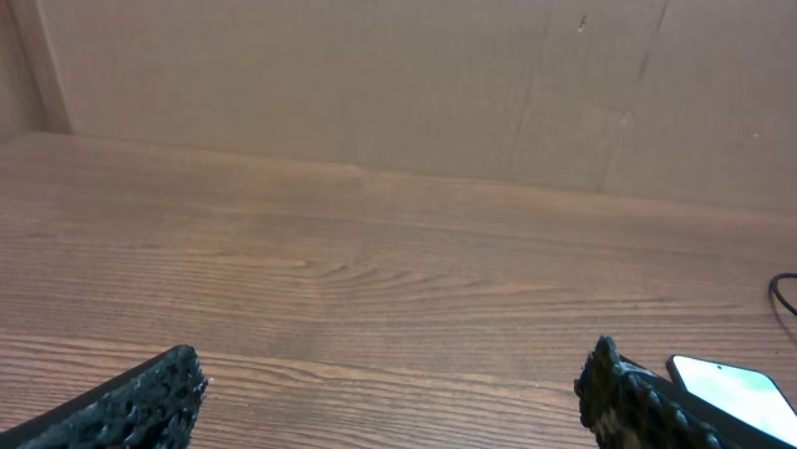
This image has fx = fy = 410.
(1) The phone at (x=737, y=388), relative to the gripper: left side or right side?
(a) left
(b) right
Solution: (b)
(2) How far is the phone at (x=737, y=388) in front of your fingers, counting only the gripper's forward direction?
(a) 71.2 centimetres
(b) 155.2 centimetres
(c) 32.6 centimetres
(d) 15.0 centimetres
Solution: (d)
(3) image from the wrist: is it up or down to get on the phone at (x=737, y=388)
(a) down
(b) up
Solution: (a)
